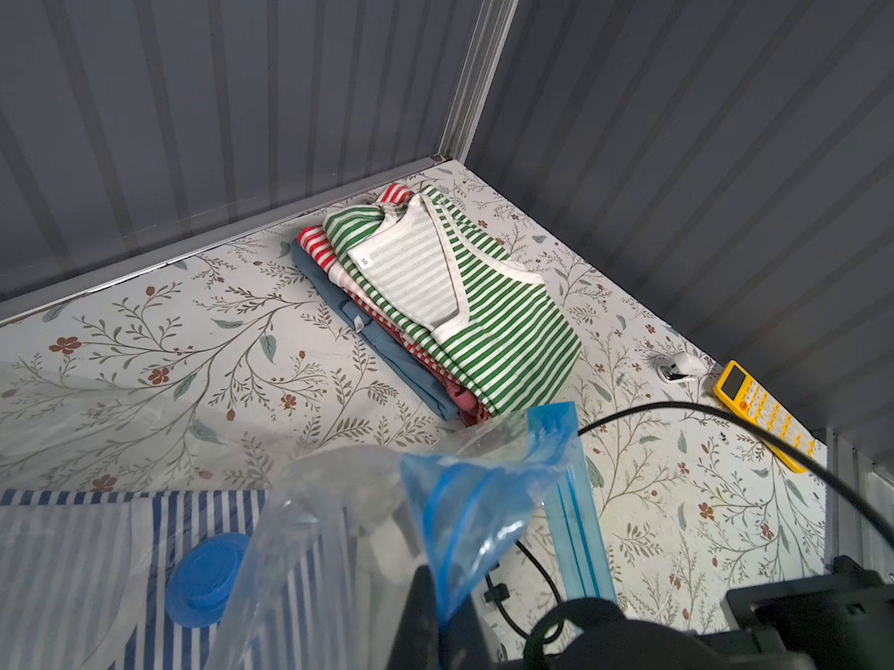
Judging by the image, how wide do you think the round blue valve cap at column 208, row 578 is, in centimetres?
Around 3.9 centimetres across.
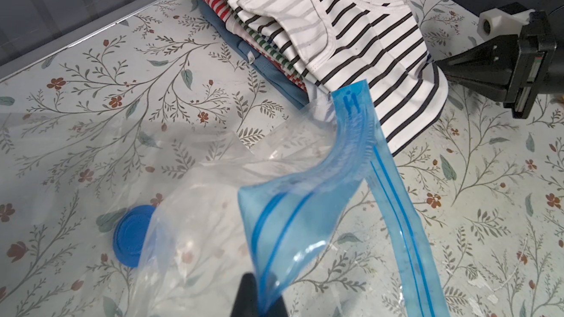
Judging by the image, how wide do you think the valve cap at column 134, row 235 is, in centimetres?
Around 3.1 centimetres across.
